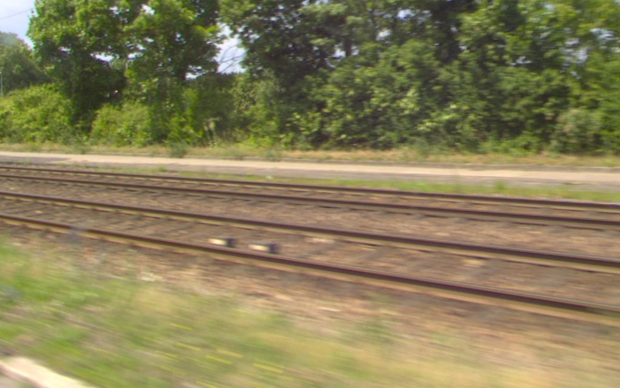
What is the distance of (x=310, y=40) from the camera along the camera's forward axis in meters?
22.8

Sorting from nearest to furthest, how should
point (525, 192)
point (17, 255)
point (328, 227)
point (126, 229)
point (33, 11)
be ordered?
1. point (17, 255)
2. point (328, 227)
3. point (126, 229)
4. point (525, 192)
5. point (33, 11)

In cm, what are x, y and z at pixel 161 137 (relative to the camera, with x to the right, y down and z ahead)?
(-686, -258, 3046)

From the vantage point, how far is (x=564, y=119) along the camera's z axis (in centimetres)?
1664

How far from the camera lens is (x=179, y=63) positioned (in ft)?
94.2

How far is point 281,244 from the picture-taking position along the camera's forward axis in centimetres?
785

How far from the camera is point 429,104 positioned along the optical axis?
64.7ft

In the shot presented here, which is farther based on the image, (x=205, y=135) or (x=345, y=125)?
(x=205, y=135)

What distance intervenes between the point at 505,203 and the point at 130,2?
22.6 meters

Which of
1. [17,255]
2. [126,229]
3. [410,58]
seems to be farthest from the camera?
[410,58]

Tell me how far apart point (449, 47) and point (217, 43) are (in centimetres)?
1273

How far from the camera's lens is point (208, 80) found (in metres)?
28.7

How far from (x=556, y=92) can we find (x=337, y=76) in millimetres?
7639

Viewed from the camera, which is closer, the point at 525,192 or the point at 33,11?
the point at 525,192

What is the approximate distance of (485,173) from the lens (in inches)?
634

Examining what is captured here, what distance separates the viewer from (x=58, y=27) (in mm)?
33451

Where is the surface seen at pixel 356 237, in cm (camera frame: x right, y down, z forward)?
(59, 52, 789)

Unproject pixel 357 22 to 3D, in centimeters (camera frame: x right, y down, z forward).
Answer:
(164, -574, 2143)

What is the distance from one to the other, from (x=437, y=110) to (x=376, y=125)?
2944 mm

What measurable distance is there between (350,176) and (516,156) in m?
5.16

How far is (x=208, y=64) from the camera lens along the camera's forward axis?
29.2 meters

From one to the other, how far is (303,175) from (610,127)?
854 centimetres

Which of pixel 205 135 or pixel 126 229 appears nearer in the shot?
pixel 126 229
